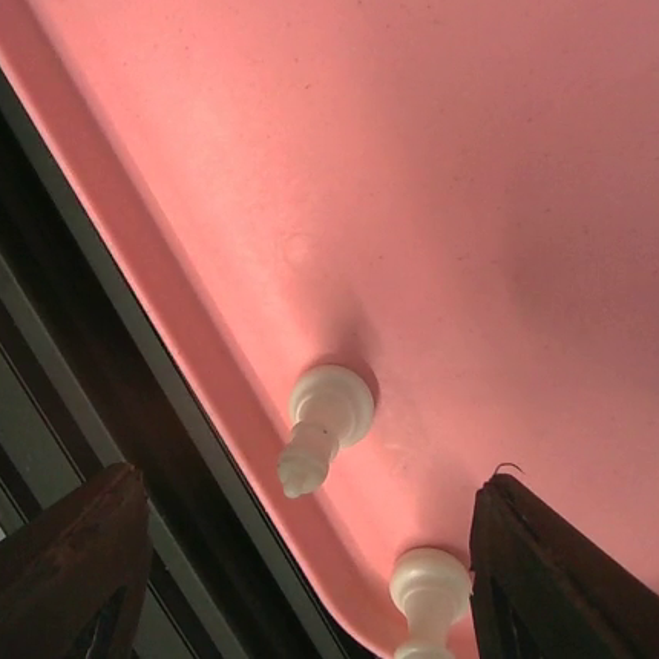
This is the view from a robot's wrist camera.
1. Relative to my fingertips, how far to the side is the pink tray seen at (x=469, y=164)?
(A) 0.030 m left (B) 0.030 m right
(B) 0.030 m right
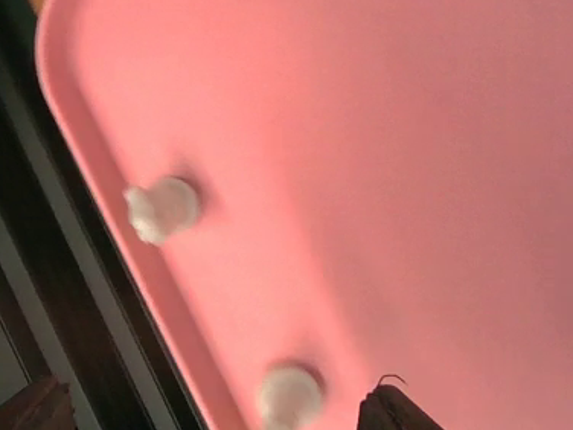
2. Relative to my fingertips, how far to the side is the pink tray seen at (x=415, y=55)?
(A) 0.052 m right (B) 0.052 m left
(A) 0.052 m right
